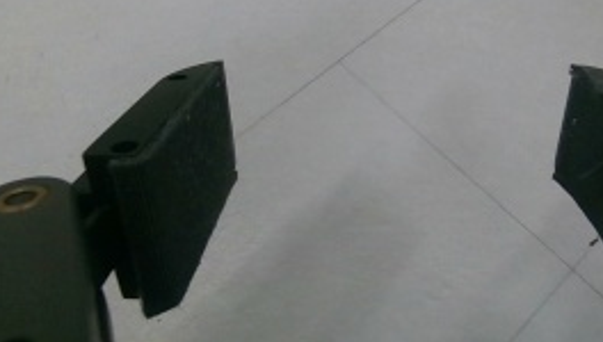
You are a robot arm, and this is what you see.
(1) Range to pixel (508, 320)?
Solution: 12.3 centimetres
(2) please estimate depth for pixel (115, 85)
Solution: 16.6 centimetres
(3) If I'm looking through this camera, how far away is pixel (352, 283)?
Solution: 13.2 centimetres
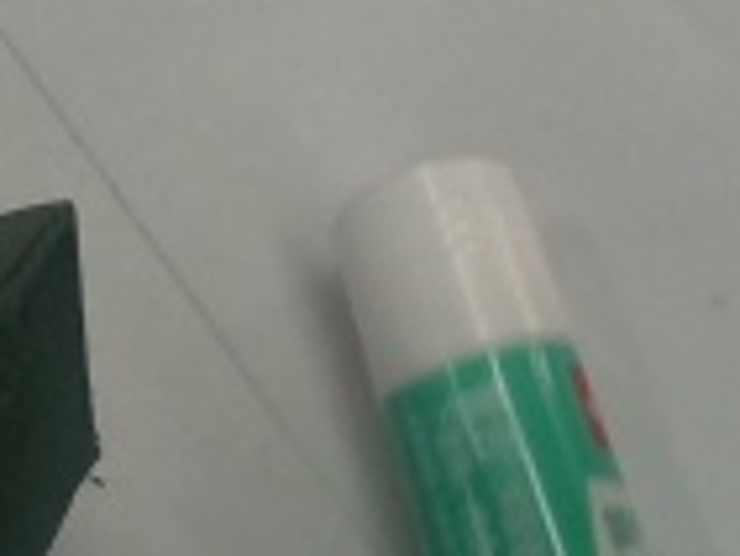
(4) Range to pixel (569, 427)?
Solution: 12.8 centimetres
(5) please estimate depth for pixel (417, 401)
Solution: 13.2 centimetres
(6) If I'm looking through this camera, how far away is pixel (139, 264)?
Solution: 16.1 centimetres
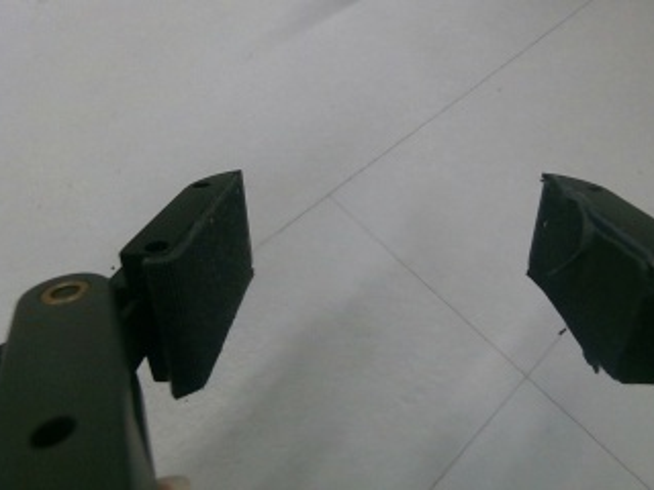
(7) Range to pixel (477, 39)?
Solution: 20.6 centimetres
(8) please estimate depth for pixel (113, 115)
Solution: 19.4 centimetres
(9) If I'm looking through this camera, how far away is pixel (401, 305)?
Solution: 14.8 centimetres
